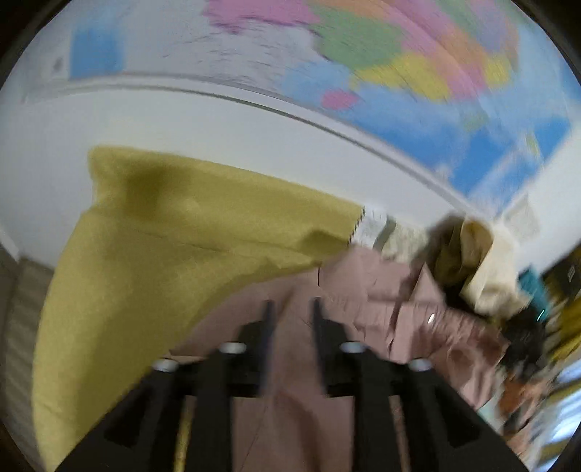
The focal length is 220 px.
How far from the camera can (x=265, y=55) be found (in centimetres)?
15.5

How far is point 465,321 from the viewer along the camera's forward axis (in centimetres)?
24.8

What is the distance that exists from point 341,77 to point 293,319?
238 mm

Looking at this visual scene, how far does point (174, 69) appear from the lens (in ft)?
0.506

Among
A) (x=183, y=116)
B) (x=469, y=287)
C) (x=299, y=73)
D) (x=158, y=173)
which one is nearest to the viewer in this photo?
(x=299, y=73)

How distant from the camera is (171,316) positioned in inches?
7.10

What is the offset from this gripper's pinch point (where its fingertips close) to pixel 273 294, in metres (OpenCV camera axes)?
(-0.013, 0.011, 0.075)

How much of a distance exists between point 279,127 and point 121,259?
0.224 metres

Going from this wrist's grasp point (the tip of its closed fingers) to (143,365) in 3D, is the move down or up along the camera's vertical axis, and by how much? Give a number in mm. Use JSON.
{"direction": "down", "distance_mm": 70}

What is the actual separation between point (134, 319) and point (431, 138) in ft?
1.265

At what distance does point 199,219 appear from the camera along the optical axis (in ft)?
0.855

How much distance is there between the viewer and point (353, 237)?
12.97 inches

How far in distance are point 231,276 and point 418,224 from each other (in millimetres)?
323

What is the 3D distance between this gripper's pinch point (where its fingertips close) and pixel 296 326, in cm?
6.5

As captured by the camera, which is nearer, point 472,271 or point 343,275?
point 343,275

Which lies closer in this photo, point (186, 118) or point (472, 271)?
point (186, 118)

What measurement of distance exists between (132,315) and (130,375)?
0.058 metres

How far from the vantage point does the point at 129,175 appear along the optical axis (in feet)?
0.744

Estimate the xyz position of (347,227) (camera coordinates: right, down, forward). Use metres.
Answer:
(0.090, -0.027, 0.324)

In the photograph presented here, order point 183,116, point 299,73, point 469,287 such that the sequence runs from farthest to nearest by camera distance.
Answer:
1. point 469,287
2. point 183,116
3. point 299,73

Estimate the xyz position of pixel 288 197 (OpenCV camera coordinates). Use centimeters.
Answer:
(0.1, -6.2, 28.4)

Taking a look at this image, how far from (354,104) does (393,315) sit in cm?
25.3

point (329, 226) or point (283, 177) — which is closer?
point (283, 177)

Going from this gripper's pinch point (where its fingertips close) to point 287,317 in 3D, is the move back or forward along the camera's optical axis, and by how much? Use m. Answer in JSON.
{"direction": "forward", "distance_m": 0.057}

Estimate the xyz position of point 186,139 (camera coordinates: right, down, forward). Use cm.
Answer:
(-12.1, -12.6, 22.5)

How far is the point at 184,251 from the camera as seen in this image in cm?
22.7

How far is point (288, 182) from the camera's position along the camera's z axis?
0.913 ft
